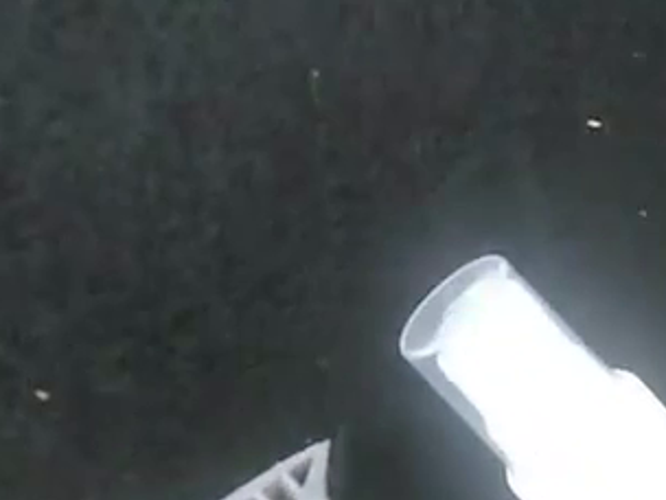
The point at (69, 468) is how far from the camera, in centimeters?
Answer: 13.5 centimeters
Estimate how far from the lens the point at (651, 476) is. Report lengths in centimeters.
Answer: 13.3 centimeters
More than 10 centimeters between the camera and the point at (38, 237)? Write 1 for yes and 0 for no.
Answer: 1
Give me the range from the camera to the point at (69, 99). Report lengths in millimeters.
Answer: 130 millimeters
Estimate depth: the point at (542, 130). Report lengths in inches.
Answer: 5.5 inches
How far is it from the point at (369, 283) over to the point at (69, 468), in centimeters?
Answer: 4.7 centimeters
